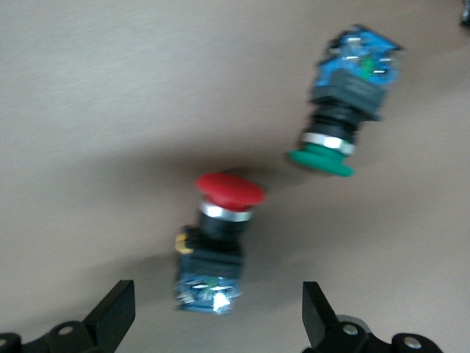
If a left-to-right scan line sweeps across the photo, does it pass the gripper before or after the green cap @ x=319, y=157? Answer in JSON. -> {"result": "before"}
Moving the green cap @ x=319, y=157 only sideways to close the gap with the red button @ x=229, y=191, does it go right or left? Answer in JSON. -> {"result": "left"}
